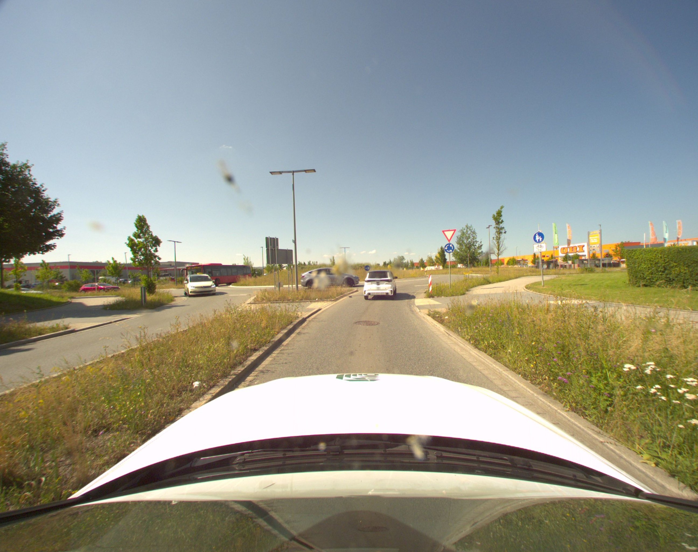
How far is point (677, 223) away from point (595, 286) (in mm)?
71615

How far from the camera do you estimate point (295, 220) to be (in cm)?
1464

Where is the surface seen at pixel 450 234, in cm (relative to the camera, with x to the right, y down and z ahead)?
(560, -231, 1517)

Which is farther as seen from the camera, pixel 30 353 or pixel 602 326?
pixel 30 353

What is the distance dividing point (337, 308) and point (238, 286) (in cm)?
2117

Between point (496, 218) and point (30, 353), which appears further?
point (496, 218)

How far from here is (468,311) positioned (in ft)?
20.5

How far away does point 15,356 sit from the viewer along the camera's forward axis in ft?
19.3

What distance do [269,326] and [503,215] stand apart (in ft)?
77.5

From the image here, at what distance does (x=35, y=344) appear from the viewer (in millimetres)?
6951

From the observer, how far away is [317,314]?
369 inches

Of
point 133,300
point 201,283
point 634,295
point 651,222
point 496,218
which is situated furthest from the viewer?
point 651,222

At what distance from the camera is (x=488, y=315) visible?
519 cm

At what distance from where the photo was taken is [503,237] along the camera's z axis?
22888 mm

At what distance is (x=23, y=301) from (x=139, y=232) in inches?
285

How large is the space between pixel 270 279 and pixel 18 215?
19.5 metres

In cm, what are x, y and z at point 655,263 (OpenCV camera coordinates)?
(1230, -44, 1066)

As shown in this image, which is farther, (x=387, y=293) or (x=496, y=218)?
(x=496, y=218)

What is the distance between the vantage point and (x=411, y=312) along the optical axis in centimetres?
944

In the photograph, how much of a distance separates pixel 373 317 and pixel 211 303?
1039 cm

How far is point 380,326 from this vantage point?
7.09m

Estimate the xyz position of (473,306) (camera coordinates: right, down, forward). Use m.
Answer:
(3.00, 0.79, 6.54)

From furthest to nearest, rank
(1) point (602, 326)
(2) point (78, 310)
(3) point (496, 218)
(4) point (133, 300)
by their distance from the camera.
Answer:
(3) point (496, 218) > (4) point (133, 300) > (2) point (78, 310) > (1) point (602, 326)
